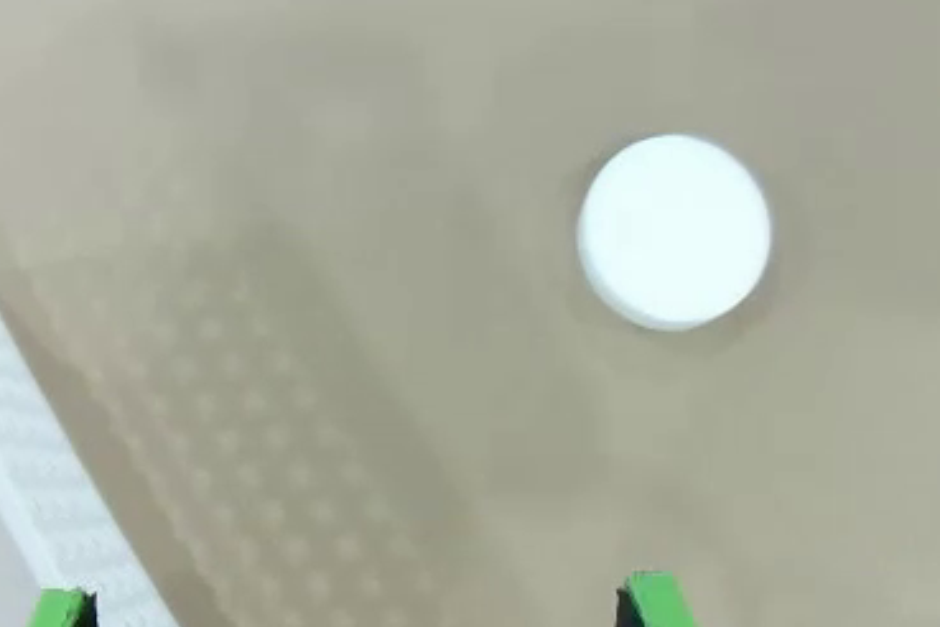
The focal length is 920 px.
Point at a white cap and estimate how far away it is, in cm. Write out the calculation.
Position in the image: (676, 215)
Edge pixels: (605, 166), (740, 301)
Size in pixels = sqrt((740 - 605)^2 + (301 - 166)^2) = 191 px
Physical size: about 5.2 cm
Depth = focal length * physical size / size in pixels = 920 * 5.2 / 191 = 25.0 cm
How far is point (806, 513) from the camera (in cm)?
23.8
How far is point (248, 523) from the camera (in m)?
0.25
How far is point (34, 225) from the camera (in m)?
0.27
